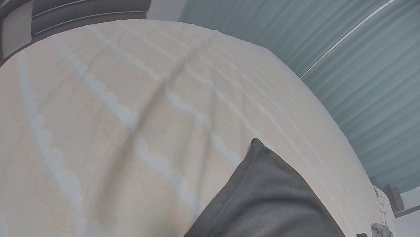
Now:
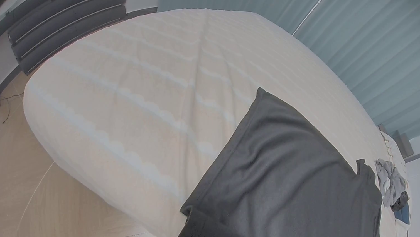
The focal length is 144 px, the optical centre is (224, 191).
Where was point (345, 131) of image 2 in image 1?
[348, 196]
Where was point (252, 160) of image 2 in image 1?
out of view
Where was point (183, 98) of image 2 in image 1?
[111, 147]
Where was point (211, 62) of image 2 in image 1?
[192, 87]
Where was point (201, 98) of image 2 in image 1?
[146, 150]
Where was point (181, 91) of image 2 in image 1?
[115, 133]
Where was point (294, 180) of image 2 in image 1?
out of view
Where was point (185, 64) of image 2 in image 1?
[147, 85]
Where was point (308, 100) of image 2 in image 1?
[314, 159]
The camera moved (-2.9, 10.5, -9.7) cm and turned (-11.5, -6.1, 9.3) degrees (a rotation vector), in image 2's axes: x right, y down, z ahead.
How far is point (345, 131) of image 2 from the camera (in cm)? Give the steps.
Same point in image 1: (348, 196)
Lens distortion: too large to triangulate
Estimated depth: about 41.7 cm
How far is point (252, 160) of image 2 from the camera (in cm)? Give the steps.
Same point in image 1: out of view, so can't triangulate
Estimated depth: about 21.3 cm
